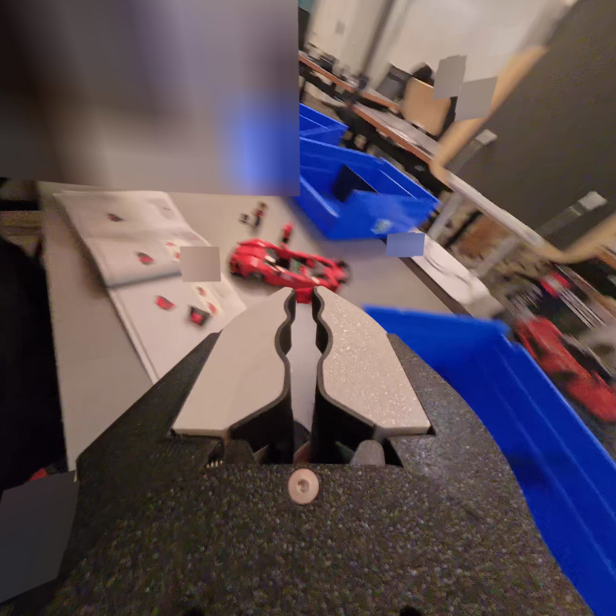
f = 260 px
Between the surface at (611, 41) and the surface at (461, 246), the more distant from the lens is the surface at (461, 246).
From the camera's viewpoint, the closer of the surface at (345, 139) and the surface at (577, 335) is the surface at (577, 335).
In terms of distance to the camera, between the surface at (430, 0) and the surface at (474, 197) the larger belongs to the surface at (430, 0).
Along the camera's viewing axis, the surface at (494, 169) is 0.48m out.
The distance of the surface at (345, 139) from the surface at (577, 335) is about 2.82m.
